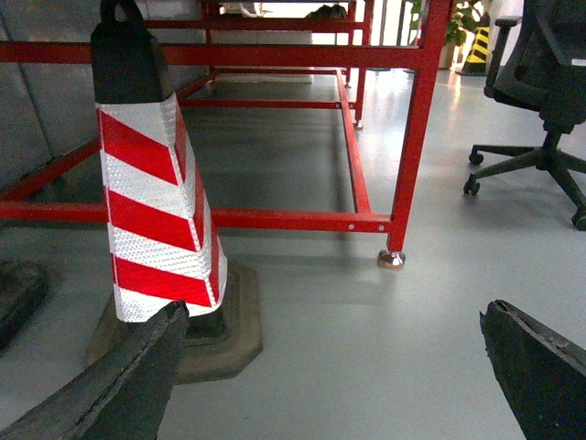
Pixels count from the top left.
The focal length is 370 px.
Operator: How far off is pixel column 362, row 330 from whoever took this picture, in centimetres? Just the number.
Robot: 86.6
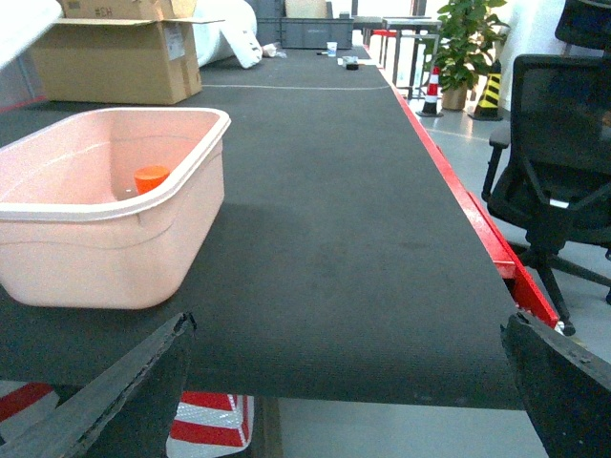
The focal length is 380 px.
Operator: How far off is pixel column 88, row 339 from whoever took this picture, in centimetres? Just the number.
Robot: 40.4
